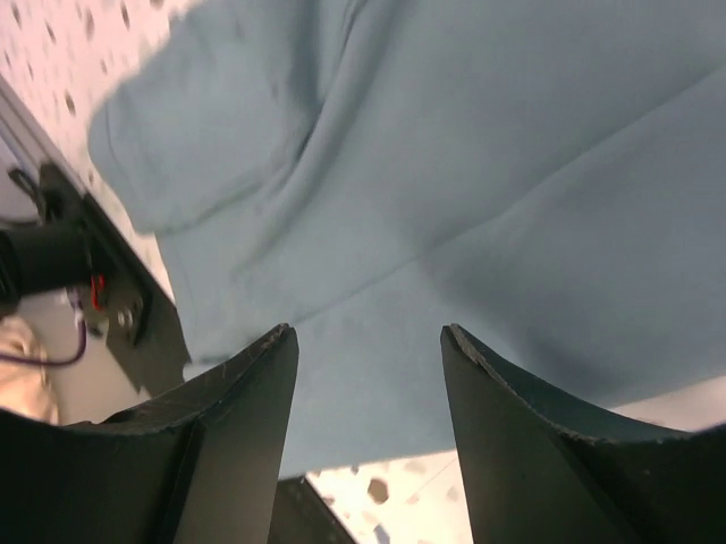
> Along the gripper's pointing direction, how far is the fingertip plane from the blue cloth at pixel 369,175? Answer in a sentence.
Ignoring sideways offset, the blue cloth at pixel 369,175 is ahead of the fingertips along the approach axis by 3.6 inches.
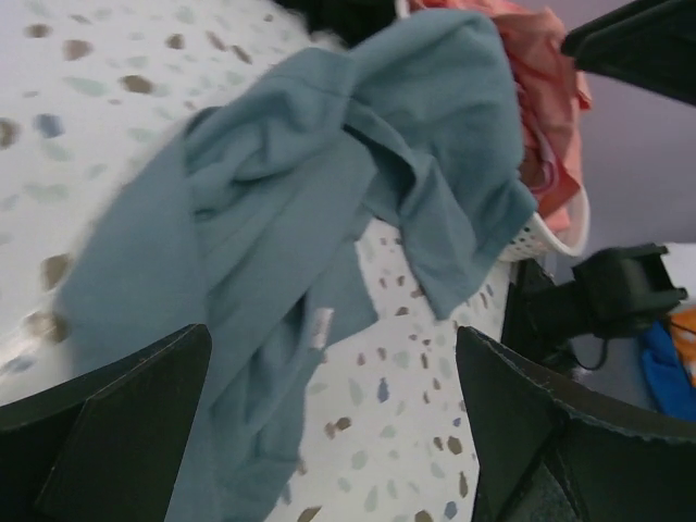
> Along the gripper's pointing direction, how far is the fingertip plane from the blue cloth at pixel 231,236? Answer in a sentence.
Ignoring sideways offset, the blue cloth at pixel 231,236 is ahead of the fingertips along the approach axis by 3.9 inches.
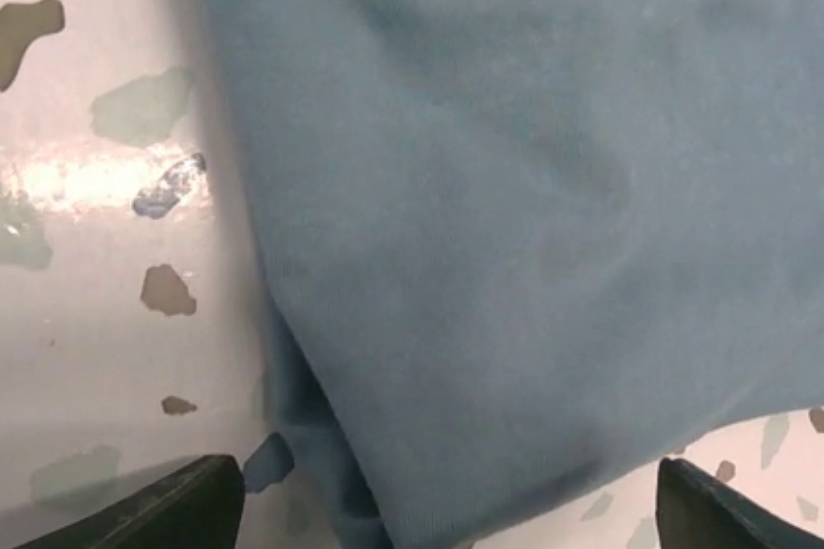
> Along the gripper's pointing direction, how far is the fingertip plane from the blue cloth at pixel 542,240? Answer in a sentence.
Ignoring sideways offset, the blue cloth at pixel 542,240 is ahead of the fingertips along the approach axis by 2.0 inches.
